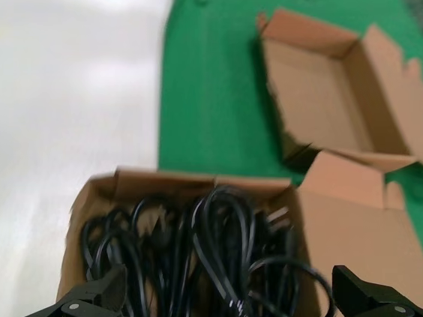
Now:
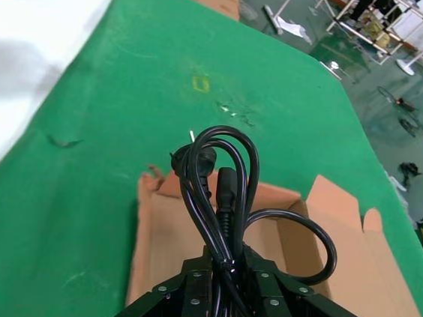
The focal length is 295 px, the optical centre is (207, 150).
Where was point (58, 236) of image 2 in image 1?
[216, 54]
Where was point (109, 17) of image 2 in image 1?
out of view
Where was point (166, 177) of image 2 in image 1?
[270, 22]
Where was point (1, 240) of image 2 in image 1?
[190, 52]
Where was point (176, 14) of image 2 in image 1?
out of view
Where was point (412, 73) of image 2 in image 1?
out of view
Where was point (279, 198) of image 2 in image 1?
[345, 36]
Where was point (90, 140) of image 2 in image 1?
[214, 5]
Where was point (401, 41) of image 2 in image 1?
out of view
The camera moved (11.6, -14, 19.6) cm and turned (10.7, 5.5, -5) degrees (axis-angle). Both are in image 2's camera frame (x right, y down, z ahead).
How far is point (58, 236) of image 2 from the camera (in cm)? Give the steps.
In image 1: (216, 54)
Lens distortion: small
With the camera's turn undone = (216, 54) rotated by (-10.7, -5.5, 5) degrees = (193, 112)
Disparity in x = 193 - 58 = 135 px
Pixels from centre = 193 - 207 = -14 px
Depth = (focal length * move right - pixels from centre * move ahead) / disparity = (295 * 11.6 - (-14) * 19.6) / 135 = (3422 - (-274.4)) / 135 = 3696.4 / 135 = 27.4 cm
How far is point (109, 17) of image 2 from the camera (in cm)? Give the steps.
In image 1: out of view, so can't triangulate
Depth ~ 49.8 cm
